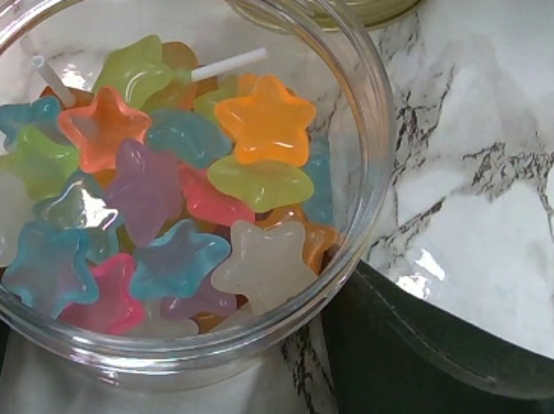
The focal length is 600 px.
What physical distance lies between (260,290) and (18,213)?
0.048 m

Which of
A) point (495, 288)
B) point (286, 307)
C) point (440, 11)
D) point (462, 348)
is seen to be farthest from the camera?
point (440, 11)

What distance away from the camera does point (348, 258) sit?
0.115 metres

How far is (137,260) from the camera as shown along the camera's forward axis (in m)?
0.108

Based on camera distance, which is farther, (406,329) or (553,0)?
(553,0)

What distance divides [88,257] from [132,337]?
0.056 ft

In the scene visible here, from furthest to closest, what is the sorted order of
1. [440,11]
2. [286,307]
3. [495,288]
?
[440,11], [495,288], [286,307]

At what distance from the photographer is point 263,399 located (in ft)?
0.471

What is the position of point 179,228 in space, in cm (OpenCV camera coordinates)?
(-1.8, 0.4, 11.1)

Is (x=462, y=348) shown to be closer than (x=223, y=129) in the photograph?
Yes

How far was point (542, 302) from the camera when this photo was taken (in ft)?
0.531

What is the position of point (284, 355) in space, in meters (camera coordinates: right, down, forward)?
(0.001, 0.036, 0.148)

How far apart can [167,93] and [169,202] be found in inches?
1.01

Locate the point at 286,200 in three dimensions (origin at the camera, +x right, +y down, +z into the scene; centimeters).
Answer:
(0.1, -0.1, 11.6)

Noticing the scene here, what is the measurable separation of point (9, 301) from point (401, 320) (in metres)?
0.068

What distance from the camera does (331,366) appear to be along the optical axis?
13.9 cm

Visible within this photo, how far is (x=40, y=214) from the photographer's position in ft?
0.359

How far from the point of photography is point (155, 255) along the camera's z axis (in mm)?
109

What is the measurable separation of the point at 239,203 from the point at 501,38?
0.121 m

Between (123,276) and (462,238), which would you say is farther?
(462,238)

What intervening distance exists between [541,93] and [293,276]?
0.116 meters

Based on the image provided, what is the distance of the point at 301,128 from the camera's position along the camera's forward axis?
12.2 centimetres

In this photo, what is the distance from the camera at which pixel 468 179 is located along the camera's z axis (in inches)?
6.79
